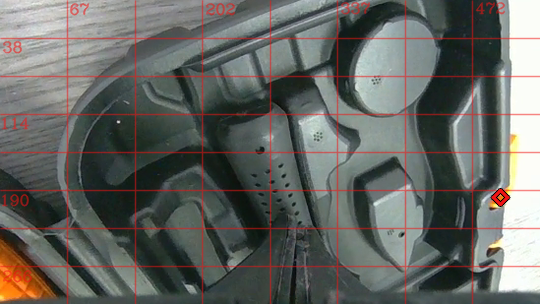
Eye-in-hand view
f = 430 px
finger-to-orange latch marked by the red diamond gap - 3.9 inches.
